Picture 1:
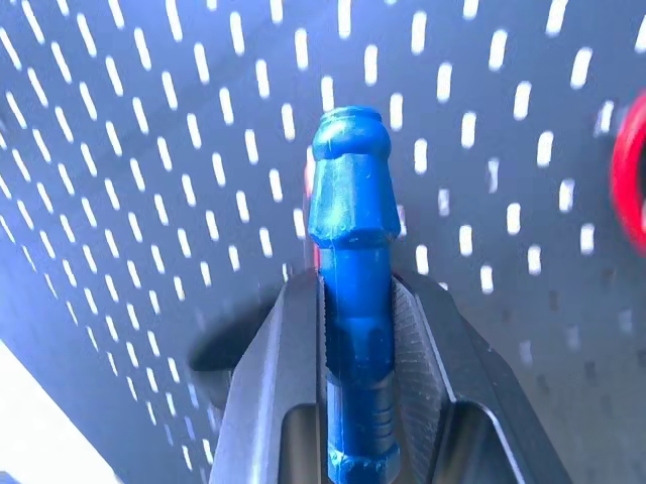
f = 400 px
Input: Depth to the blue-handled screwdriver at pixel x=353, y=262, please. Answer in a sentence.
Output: The depth of the blue-handled screwdriver at pixel x=353, y=262 is 88 mm.
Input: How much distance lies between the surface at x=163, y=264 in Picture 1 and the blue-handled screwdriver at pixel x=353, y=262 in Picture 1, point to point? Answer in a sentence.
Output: Taking depth into account, the surface at x=163, y=264 in Picture 1 and the blue-handled screwdriver at pixel x=353, y=262 in Picture 1 are 123 mm apart.
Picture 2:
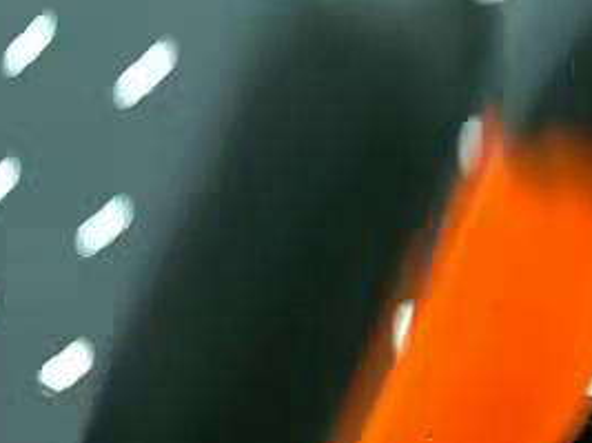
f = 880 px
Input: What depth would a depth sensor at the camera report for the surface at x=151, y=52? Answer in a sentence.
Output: The surface at x=151, y=52 has a depth from the camera of 124 mm.
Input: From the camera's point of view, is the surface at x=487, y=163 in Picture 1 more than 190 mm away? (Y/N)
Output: N
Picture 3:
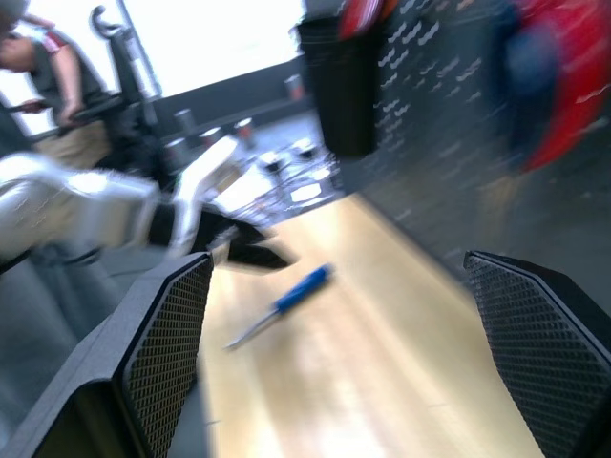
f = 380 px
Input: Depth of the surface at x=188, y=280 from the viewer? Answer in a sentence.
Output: From the viewpoint of this photo, the surface at x=188, y=280 is 85 mm away.
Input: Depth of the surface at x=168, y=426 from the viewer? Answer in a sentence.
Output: The range from the camera to the surface at x=168, y=426 is 72 mm.
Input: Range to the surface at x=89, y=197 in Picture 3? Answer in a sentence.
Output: The surface at x=89, y=197 in Picture 3 lies at roughly 286 mm from the camera.
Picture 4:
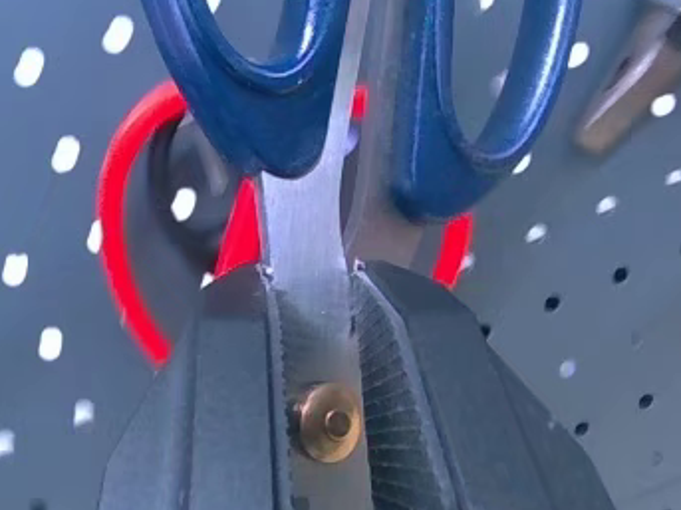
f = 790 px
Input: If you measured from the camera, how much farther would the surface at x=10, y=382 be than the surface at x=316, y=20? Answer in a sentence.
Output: The additional distance from the camera to the surface at x=10, y=382, beyond the surface at x=316, y=20, is 87 mm.
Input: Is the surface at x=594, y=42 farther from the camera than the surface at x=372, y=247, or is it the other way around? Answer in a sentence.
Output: Of the surface at x=594, y=42 and the surface at x=372, y=247, the camera is farther from the surface at x=594, y=42.
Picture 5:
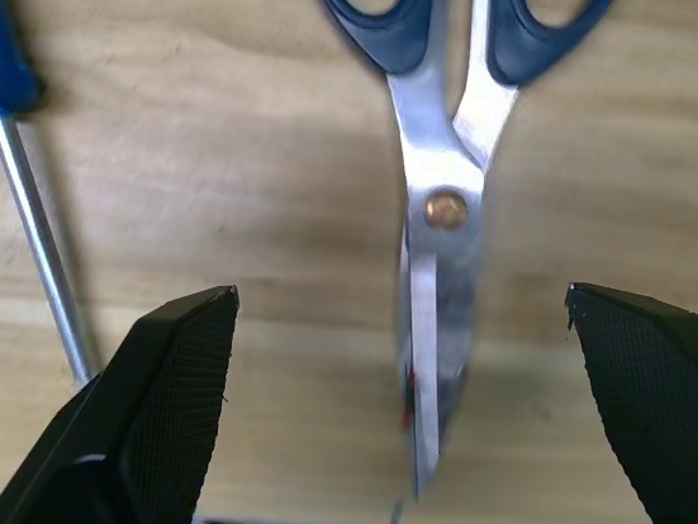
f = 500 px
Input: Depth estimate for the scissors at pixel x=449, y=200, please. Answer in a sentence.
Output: By my estimate, the scissors at pixel x=449, y=200 are 117 mm from the camera.
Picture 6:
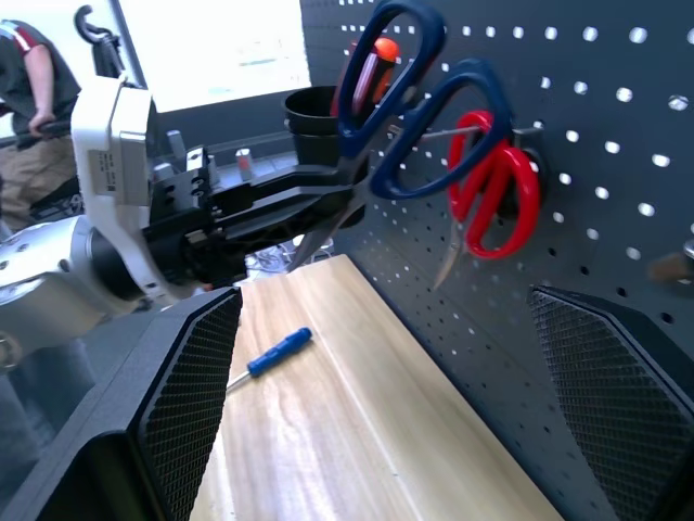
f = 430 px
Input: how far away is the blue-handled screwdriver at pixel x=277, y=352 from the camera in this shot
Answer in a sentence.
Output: Looking through the camera, the blue-handled screwdriver at pixel x=277, y=352 is about 487 mm away.
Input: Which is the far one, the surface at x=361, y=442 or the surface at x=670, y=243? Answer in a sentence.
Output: Of the surface at x=361, y=442 and the surface at x=670, y=243, the camera is farther from the surface at x=361, y=442.
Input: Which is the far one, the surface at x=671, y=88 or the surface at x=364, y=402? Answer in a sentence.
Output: Of the pair the surface at x=671, y=88 and the surface at x=364, y=402, the one farther out is the surface at x=364, y=402.
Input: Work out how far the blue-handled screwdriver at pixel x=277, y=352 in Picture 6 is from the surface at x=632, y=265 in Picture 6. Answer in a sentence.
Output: The segment joining the blue-handled screwdriver at pixel x=277, y=352 in Picture 6 and the surface at x=632, y=265 in Picture 6 has a length of 371 mm.
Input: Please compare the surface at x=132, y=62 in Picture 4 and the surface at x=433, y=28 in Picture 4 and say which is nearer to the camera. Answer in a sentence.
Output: Measured from the camera, the closer of the surface at x=132, y=62 in Picture 4 and the surface at x=433, y=28 in Picture 4 is the surface at x=433, y=28 in Picture 4.
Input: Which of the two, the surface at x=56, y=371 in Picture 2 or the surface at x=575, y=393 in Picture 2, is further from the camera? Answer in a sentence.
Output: Of the surface at x=56, y=371 in Picture 2 and the surface at x=575, y=393 in Picture 2, the more remote from the camera is the surface at x=56, y=371 in Picture 2.
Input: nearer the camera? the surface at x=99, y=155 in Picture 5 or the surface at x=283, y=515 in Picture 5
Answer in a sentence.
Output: Of the surface at x=283, y=515 in Picture 5 and the surface at x=99, y=155 in Picture 5, the one nearer the lens is the surface at x=99, y=155 in Picture 5.
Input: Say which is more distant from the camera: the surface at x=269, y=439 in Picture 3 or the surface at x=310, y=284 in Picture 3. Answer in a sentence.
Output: Of the surface at x=269, y=439 in Picture 3 and the surface at x=310, y=284 in Picture 3, the camera is farther from the surface at x=310, y=284 in Picture 3.
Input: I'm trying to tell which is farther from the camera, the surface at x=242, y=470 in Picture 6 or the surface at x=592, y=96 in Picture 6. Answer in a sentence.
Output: Between the surface at x=242, y=470 in Picture 6 and the surface at x=592, y=96 in Picture 6, the one lying at greater depth is the surface at x=242, y=470 in Picture 6.
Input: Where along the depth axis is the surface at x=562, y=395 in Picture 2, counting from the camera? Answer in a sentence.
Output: The surface at x=562, y=395 in Picture 2 sits 85 mm from the camera.
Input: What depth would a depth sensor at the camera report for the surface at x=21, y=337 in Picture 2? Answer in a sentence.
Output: The image puts the surface at x=21, y=337 in Picture 2 at a depth of 126 mm.
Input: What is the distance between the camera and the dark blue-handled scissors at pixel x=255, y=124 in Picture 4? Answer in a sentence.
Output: Relative to the camera, the dark blue-handled scissors at pixel x=255, y=124 in Picture 4 sits at a depth of 100 mm.
